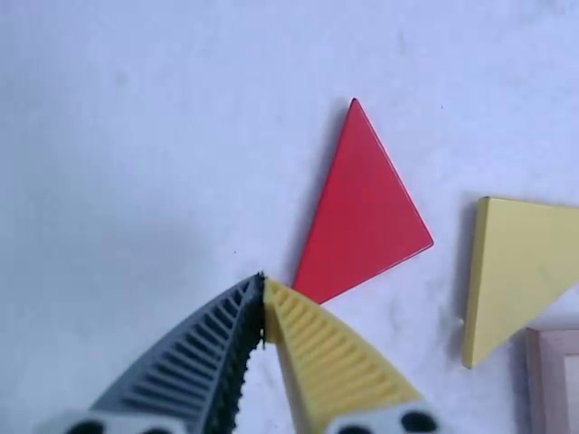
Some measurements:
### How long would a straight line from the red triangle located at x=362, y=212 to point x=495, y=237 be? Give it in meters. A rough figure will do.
about 0.05 m

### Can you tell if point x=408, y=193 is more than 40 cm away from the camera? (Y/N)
N

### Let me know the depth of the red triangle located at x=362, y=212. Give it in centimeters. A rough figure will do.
about 16 cm

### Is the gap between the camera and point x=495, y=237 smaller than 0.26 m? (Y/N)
Y

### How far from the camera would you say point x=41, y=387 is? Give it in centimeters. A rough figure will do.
about 16 cm

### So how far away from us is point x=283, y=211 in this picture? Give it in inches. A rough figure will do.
about 6 in

